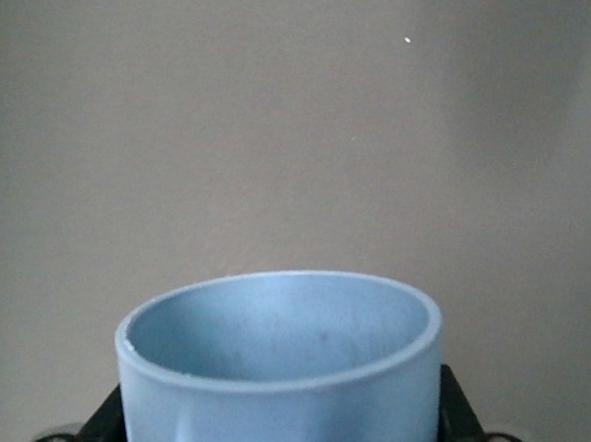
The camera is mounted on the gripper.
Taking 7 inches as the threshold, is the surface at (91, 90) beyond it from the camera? Yes.
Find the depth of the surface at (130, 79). 14.6 inches.
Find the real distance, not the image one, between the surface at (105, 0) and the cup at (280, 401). 13.3 inches.
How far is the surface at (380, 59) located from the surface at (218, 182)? 5.6 inches.
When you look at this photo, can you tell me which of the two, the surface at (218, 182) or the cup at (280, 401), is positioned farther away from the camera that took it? The surface at (218, 182).
